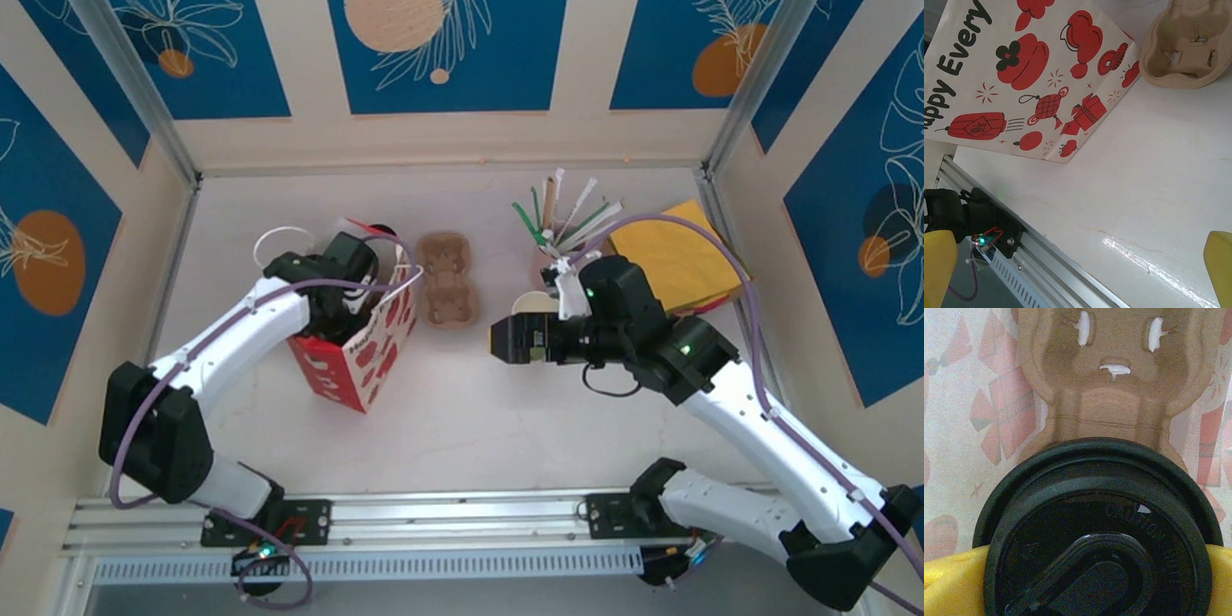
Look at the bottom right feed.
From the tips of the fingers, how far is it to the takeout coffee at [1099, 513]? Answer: approximately 2.7 cm
